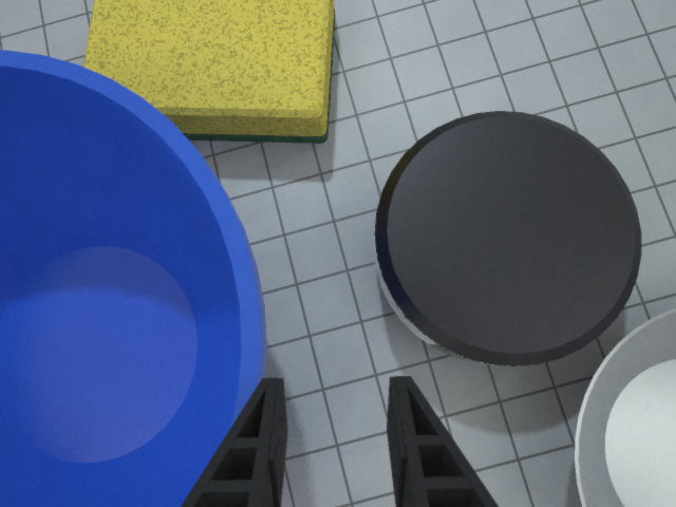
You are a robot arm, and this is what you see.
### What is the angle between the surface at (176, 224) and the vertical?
Around 34 deg.

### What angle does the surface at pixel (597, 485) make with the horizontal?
Around 48 deg.

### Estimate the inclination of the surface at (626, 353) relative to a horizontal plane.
Around 52 deg.

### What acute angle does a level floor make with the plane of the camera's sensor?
Around 11 deg.

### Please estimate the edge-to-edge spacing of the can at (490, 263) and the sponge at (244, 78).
Around 1.4 inches.

